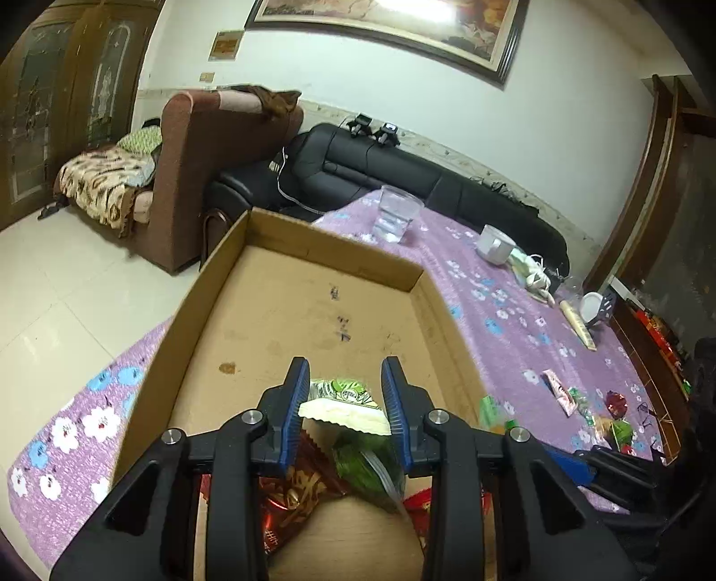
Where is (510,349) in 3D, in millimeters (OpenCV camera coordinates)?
(214, 72, 303)

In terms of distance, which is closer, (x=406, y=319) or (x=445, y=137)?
(x=406, y=319)

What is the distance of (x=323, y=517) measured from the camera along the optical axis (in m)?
0.106

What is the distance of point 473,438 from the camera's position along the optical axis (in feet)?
0.211

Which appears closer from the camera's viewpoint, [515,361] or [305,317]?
[305,317]

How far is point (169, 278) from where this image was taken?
1211 millimetres

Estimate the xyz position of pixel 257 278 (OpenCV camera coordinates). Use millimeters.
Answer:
(-77, -13, 237)

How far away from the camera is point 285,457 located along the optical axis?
66 millimetres

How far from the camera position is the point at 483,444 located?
6.4cm

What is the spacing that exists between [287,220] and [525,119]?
183.7 centimetres

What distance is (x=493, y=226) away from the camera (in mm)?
1392

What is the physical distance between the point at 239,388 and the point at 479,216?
1570 mm

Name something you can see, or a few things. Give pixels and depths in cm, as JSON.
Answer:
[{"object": "black sofa", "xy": [403, 174], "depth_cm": 140.0}, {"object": "brown armchair", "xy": [183, 171], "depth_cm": 94.7}, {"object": "shallow cardboard box", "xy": [322, 250], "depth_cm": 28.5}, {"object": "pale snack packet", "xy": [345, 414], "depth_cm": 9.6}, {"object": "white mug", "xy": [495, 244], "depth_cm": 50.7}]

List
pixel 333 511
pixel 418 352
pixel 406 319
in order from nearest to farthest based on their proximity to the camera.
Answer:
pixel 333 511 < pixel 418 352 < pixel 406 319

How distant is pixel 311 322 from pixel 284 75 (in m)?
2.042

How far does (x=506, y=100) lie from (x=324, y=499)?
6.506 ft

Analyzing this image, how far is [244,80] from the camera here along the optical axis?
153.4 cm

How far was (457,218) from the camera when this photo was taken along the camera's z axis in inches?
55.53
